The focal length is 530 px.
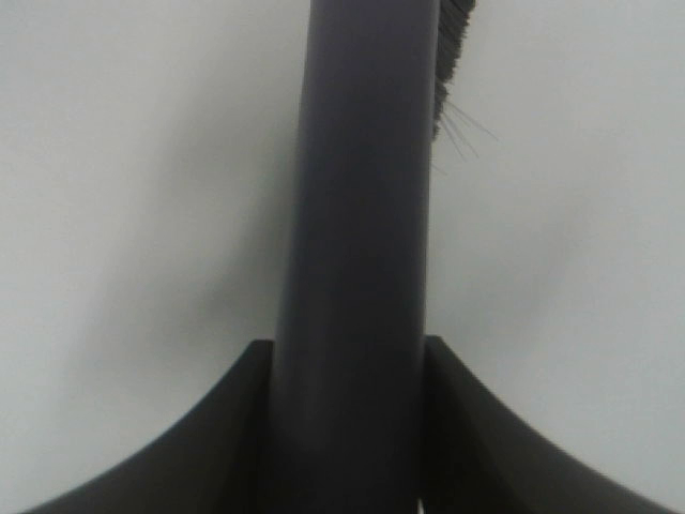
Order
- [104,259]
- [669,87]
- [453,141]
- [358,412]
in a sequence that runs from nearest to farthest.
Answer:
[358,412], [104,259], [453,141], [669,87]

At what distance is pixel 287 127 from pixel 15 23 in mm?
80

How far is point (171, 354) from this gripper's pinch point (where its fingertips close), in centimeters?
7.7

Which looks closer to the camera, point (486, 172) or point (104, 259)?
point (104, 259)

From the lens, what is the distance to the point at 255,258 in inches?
7.04

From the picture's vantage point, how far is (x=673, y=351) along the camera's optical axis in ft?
0.81

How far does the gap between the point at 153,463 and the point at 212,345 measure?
10.7 centimetres

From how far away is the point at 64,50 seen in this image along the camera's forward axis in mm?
153

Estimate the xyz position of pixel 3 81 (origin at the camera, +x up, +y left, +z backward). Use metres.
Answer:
(0.043, 0.093, -0.149)

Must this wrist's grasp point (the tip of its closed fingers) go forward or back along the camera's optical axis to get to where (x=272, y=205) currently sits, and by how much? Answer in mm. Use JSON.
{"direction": "forward", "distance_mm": 58}

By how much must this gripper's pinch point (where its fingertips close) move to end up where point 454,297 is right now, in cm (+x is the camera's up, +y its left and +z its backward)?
(0.9, -4.3, -8.6)

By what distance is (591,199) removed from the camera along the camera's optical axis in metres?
0.22

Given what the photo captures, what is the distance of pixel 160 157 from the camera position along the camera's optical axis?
16.5 cm

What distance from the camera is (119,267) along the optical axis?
0.17 meters

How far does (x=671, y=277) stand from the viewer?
0.791ft

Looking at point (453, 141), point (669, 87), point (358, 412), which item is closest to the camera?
point (358, 412)

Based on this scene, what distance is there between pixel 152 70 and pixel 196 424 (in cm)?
11.6

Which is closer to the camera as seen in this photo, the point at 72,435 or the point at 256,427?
the point at 256,427

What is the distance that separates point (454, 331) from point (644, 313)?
0.10 meters

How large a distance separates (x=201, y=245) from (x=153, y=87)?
0.164 feet

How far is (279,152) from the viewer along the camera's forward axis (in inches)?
6.95

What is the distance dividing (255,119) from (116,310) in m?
0.07

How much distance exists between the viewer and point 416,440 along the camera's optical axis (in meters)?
0.10

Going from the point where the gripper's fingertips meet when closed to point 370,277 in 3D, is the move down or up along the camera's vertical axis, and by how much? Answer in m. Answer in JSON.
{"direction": "up", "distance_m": 0.024}

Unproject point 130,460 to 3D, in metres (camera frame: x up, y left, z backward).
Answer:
(-0.030, 0.029, -0.073)

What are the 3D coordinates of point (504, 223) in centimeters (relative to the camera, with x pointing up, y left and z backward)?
(0.6, -6.3, -21.0)
